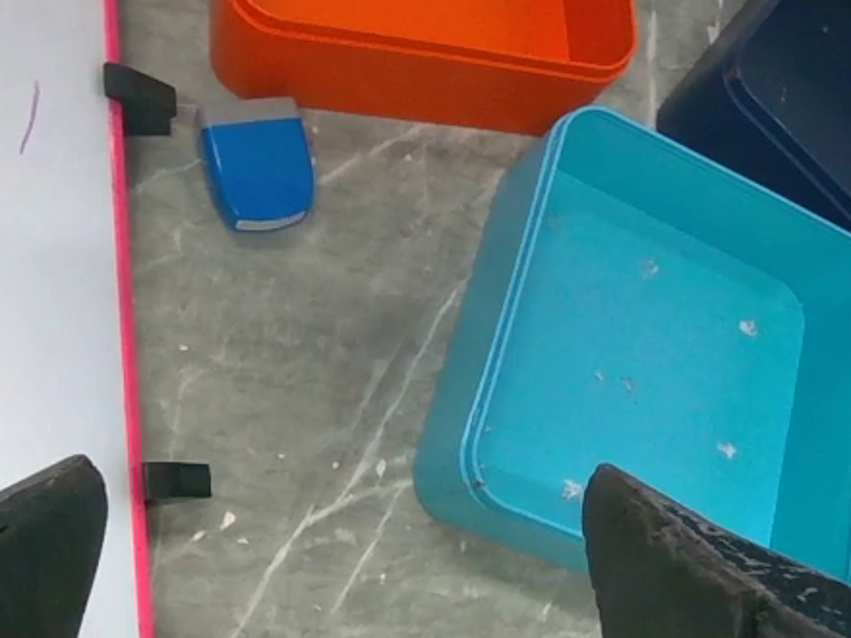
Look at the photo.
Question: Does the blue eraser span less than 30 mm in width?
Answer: no

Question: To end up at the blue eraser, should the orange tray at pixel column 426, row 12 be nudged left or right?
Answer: left

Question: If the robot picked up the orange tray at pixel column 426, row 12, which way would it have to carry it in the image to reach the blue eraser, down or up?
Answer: down

